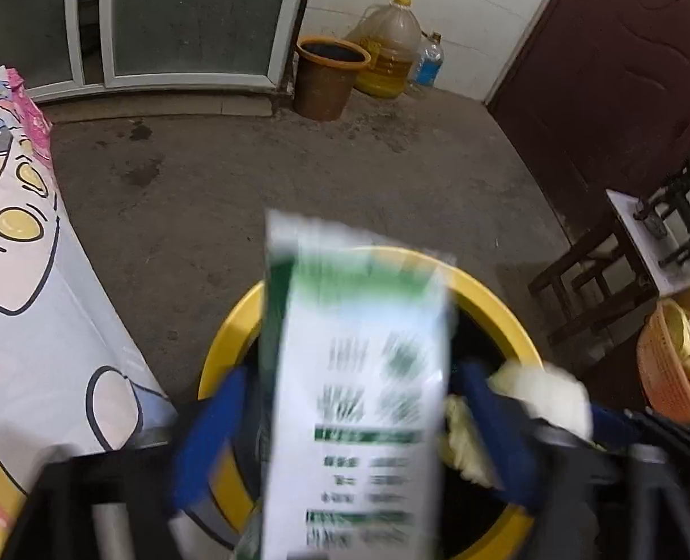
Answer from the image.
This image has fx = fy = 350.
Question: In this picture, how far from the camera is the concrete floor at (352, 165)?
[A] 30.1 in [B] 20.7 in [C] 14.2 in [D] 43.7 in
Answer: D

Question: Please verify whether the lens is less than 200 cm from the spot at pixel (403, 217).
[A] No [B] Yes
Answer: B

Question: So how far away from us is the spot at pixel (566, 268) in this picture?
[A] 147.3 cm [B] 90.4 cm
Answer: B

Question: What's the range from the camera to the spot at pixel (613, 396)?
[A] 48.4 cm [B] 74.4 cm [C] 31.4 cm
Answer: B

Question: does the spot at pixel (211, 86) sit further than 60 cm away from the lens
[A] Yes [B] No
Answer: A

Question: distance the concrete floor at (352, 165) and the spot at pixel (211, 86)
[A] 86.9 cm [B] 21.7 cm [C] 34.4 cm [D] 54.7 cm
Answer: D

